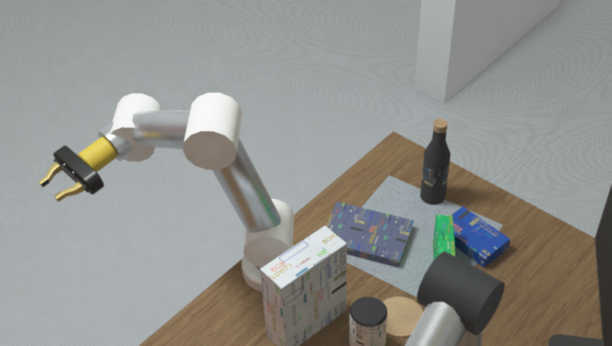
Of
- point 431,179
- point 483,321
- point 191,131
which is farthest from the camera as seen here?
point 431,179

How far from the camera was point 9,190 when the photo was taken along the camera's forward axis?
307.6 centimetres

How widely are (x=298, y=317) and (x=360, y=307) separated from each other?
124mm

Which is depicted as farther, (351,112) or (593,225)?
(351,112)

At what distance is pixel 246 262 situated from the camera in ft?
6.285

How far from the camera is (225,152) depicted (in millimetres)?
1621

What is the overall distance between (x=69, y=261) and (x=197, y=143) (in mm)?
1393

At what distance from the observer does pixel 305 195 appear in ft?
9.914

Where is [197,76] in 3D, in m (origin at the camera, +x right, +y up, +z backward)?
(-0.436, 0.390, -3.517)

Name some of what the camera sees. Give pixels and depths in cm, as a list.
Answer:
- book (371, 233): 198.2 cm

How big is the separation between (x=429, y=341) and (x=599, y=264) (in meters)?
0.681

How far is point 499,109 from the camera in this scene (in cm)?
332.4

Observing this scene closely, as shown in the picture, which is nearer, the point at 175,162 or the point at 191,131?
the point at 191,131

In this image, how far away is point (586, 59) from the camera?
3.531 meters

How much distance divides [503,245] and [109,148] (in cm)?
88.0

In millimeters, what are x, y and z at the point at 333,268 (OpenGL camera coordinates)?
(55, -188, -1724)

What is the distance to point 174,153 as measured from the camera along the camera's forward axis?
319.3 cm

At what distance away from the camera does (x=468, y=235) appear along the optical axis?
195.7cm
